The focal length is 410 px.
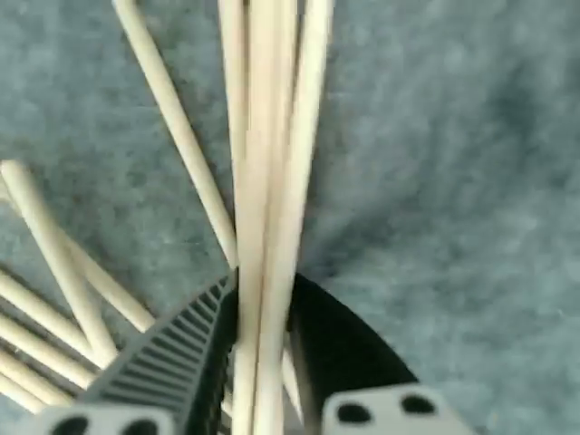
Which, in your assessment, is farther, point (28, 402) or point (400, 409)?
point (28, 402)

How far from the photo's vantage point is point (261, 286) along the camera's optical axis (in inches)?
4.44

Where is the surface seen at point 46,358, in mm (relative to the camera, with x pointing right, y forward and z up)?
(-78, 136, -48)

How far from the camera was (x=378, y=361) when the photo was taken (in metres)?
0.088

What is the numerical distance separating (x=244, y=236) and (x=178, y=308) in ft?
0.082

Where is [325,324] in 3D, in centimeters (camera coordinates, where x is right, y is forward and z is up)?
(1.1, 10.0, -2.7)

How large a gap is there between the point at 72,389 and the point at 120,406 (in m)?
0.079

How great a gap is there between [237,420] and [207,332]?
44mm

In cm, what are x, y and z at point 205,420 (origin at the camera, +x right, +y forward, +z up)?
(-1.5, 8.2, -4.1)

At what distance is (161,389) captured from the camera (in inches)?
3.23

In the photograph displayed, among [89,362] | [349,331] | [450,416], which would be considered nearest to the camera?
[450,416]

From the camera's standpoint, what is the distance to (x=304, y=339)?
0.096 meters

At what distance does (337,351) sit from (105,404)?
0.048m

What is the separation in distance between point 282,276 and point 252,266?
0.011 metres

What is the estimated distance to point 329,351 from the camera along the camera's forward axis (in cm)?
9.1

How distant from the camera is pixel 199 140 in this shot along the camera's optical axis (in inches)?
4.51

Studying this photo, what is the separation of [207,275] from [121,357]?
0.157ft

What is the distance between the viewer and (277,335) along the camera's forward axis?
0.112m

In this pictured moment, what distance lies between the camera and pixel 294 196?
0.319ft

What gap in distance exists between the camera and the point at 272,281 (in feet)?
0.349

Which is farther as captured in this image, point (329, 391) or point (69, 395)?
point (69, 395)

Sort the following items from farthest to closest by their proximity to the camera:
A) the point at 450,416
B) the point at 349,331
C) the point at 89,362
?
the point at 89,362 → the point at 349,331 → the point at 450,416

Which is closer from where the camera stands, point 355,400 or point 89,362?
point 355,400
